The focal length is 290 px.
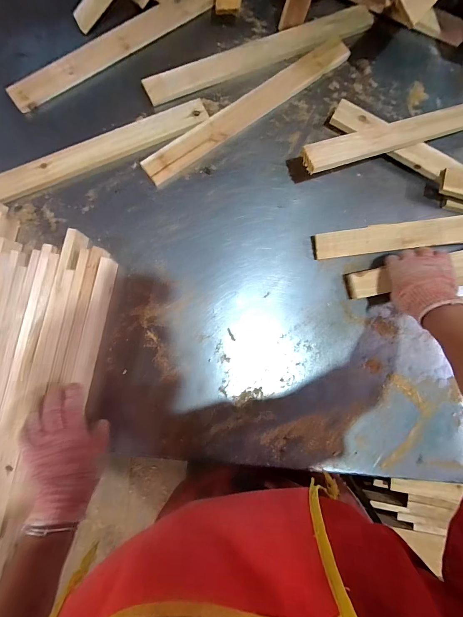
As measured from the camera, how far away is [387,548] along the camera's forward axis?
206 millimetres

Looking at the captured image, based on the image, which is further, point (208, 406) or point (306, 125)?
point (306, 125)

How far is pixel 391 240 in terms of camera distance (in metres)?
0.55

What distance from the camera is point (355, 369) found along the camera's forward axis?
556 millimetres

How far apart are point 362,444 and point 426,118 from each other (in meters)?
0.66

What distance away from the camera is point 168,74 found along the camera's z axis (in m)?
0.57

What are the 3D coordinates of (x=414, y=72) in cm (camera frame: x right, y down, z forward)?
(41.5, -53.6, 65.1)

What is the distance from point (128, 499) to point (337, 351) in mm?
1155

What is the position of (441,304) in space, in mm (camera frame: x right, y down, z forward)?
(310, -6, 424)

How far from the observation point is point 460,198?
0.58 metres

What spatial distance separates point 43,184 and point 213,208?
0.32 m

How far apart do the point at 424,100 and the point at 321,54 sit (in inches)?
9.80

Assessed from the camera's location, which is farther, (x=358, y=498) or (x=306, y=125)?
(x=306, y=125)

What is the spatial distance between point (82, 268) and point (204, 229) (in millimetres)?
233

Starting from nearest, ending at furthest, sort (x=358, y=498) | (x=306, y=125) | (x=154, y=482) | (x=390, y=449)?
1. (x=358, y=498)
2. (x=390, y=449)
3. (x=306, y=125)
4. (x=154, y=482)

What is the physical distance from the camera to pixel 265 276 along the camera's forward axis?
56.9cm

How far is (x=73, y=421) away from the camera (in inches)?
16.37

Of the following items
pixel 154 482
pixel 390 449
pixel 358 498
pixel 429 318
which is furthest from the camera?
pixel 154 482

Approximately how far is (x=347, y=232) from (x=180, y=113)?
40.5 centimetres

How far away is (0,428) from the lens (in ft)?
1.51

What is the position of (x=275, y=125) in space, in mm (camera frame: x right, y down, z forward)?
(90, -379, 593)

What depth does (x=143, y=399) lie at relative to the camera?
519mm
